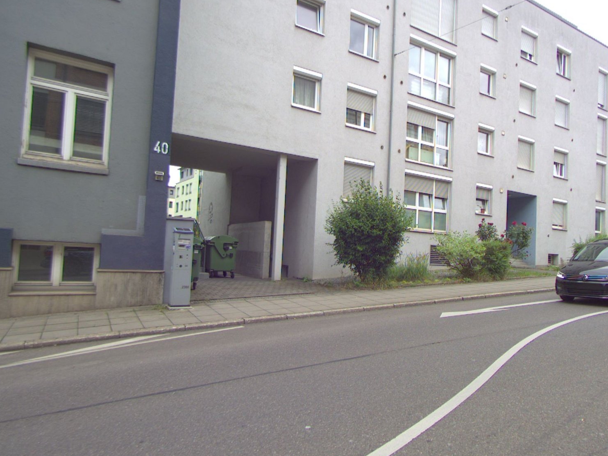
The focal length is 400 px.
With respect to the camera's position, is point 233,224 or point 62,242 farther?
point 233,224

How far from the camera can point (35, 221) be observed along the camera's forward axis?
833cm

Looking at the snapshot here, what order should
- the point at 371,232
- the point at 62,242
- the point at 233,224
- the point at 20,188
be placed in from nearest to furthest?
the point at 20,188 < the point at 62,242 < the point at 371,232 < the point at 233,224

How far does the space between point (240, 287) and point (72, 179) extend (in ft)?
15.5

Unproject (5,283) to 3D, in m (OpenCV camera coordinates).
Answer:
(-5.80, 1.05, 8.06)

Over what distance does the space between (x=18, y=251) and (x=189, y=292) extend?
11.9 ft

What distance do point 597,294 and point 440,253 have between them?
282 inches

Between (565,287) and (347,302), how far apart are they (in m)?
5.94

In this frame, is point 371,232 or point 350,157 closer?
point 371,232

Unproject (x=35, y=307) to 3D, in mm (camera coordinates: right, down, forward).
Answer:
(-5278, 1511, 8139)

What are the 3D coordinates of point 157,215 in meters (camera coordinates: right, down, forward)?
(-3.33, -0.27, 9.31)

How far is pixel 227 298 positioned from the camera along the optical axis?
32.3 feet

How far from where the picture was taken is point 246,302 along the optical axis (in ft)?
31.2

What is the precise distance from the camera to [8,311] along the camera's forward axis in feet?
26.1

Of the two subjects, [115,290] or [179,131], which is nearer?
[115,290]

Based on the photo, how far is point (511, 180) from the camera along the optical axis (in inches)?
780

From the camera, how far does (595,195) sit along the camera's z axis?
2417 cm

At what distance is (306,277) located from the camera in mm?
14142

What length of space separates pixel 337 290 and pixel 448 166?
9448mm

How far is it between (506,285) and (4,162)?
44.4 ft

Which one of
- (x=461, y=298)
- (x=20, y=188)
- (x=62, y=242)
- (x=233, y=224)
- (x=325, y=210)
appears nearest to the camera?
(x=20, y=188)

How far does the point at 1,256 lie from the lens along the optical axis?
7.95 meters

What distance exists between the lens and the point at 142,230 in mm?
9149
